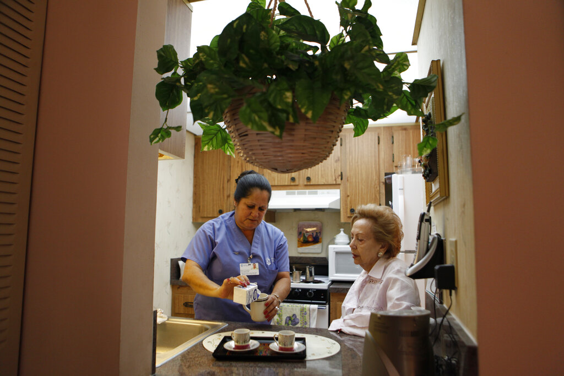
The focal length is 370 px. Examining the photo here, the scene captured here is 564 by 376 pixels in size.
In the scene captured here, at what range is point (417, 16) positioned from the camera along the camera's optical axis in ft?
5.30

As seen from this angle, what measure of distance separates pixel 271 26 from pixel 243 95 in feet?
0.73

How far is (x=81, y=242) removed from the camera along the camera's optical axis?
109 cm

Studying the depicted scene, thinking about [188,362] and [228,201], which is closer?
[188,362]

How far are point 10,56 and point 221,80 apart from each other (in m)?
0.84

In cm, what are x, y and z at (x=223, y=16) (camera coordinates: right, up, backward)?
(-33, 99, -211)

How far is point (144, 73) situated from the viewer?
3.67ft

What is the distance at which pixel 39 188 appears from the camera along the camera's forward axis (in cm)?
116

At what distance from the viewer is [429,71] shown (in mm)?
1223

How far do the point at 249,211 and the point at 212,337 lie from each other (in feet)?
2.30

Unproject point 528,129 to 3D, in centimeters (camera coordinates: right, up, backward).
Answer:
(50, 12, -74)

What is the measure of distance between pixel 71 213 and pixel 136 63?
1.63ft

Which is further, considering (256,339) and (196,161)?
(196,161)

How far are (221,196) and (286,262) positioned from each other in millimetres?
2287

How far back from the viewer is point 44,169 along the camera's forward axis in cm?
116

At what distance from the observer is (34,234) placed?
1.14 metres

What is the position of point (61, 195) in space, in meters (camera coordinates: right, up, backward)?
(-0.68, -0.02, -1.13)

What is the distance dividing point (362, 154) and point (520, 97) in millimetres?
3094

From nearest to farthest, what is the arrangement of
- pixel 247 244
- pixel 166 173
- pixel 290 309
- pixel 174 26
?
pixel 174 26
pixel 247 244
pixel 290 309
pixel 166 173

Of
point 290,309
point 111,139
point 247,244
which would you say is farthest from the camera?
point 290,309

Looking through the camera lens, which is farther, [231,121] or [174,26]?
[174,26]

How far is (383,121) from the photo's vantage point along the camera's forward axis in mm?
3805

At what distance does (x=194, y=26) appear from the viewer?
7.37 feet
